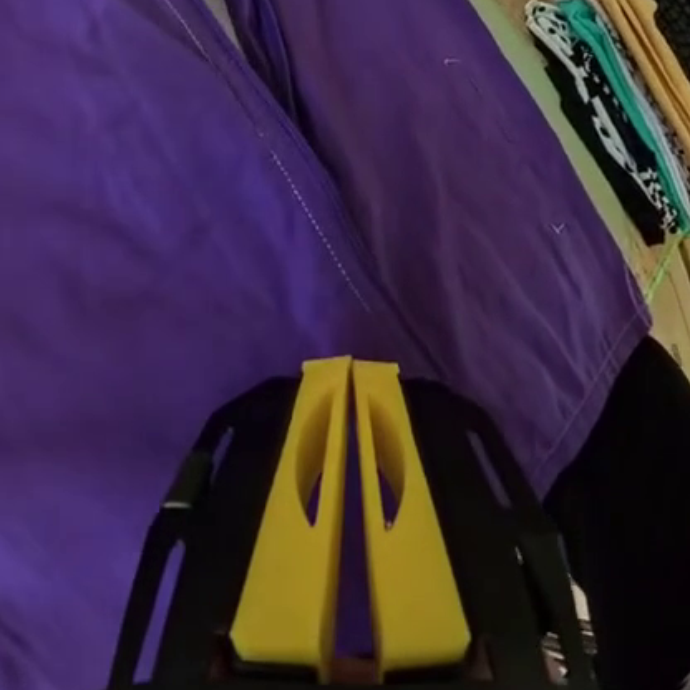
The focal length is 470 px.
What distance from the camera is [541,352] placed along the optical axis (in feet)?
0.943

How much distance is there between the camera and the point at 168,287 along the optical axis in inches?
6.15

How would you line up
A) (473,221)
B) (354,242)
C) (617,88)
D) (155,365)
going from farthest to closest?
1. (617,88)
2. (473,221)
3. (354,242)
4. (155,365)

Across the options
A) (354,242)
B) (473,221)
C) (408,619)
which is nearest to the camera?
(408,619)

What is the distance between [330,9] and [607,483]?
39.2 centimetres

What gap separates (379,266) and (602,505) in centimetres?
26.1

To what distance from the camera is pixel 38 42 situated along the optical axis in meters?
0.150

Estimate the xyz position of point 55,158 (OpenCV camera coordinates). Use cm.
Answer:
(-10.6, -7.0, 14.5)

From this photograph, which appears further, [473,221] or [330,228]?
[473,221]

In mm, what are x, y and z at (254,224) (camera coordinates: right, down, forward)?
(-35, -47, 178)

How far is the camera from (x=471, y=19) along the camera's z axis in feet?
1.216

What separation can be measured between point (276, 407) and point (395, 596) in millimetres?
52

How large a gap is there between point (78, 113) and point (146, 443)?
130 millimetres

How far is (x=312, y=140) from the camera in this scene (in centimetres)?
22.0

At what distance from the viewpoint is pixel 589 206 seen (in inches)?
15.27

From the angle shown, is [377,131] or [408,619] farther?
[377,131]

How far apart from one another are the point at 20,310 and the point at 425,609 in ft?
0.468

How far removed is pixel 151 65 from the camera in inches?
6.60

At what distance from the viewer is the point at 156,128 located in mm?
165

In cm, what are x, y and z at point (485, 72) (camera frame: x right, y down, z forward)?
(12.1, -23.9, 35.8)

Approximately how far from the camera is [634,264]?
1.512 feet

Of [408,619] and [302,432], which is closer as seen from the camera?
[408,619]

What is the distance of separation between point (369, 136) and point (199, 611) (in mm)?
244
